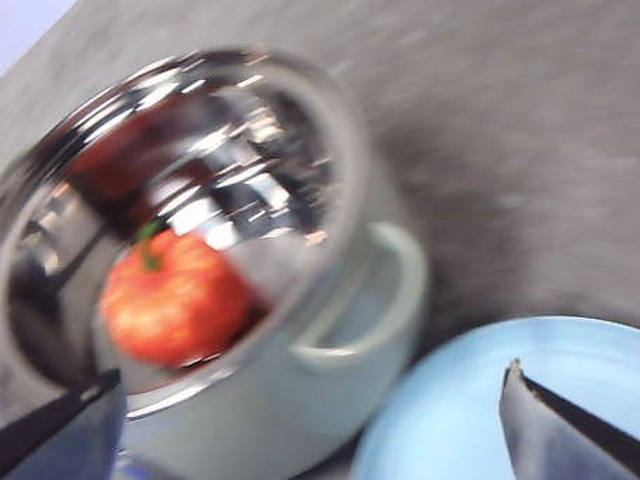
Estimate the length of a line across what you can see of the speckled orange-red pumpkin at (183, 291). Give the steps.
Physical span ≈ 7.6 cm
Edges: (123, 352), (221, 254)
Span in the image = √((221 − 123)² + (352 − 254)²) = 139 px
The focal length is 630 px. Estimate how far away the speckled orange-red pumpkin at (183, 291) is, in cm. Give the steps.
Distance from the camera = focal length × physical span ÷ span in the image = 630 × 7.6 ÷ 139 = 34.4 cm
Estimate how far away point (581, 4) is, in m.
0.479
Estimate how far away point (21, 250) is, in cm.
37.3
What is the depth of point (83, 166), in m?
0.398
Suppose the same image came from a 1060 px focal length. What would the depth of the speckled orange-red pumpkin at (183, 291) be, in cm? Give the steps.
Distance from the camera = focal length × physical span ÷ span in the image = 1060 × 7.6 ÷ 139 = 58.0 cm
